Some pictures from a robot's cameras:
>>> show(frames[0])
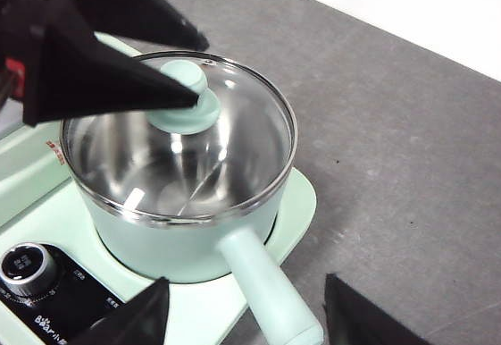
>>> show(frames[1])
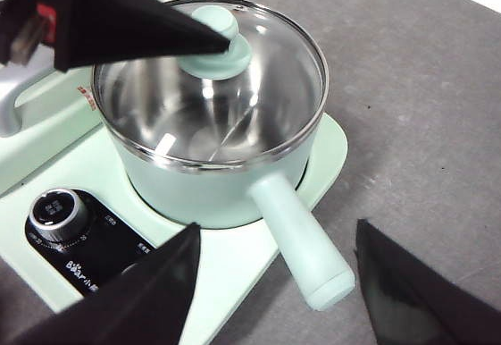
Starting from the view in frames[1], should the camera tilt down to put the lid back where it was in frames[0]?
no
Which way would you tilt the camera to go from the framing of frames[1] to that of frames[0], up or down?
up
